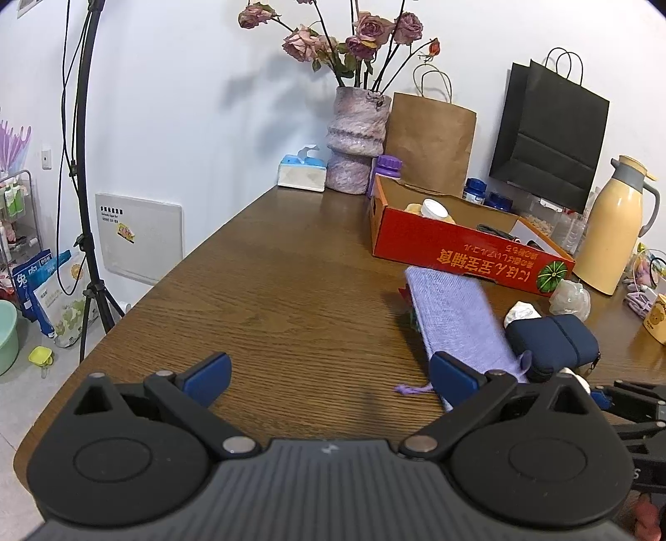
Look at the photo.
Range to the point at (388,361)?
Estimated at 24.0 cm.
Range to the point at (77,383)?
Estimated at 15.2 cm.
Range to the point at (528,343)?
Estimated at 23.7 cm.
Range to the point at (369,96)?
Estimated at 55.5 cm.
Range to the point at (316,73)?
Estimated at 65.2 cm.
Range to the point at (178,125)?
Estimated at 74.8 cm.
